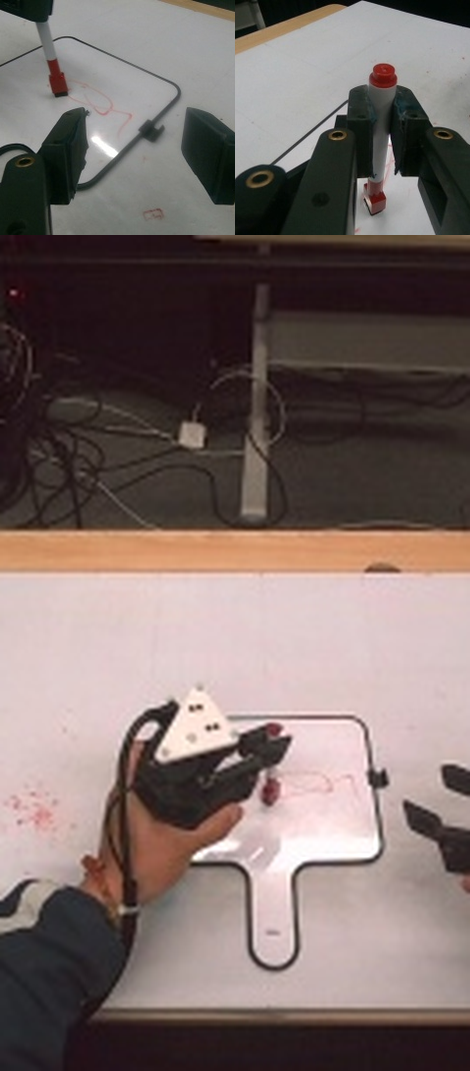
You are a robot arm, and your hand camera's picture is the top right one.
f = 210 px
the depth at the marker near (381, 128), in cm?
10.5
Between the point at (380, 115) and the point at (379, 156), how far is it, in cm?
2.6
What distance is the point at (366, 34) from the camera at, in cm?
38.5
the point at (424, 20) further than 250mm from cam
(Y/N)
Y
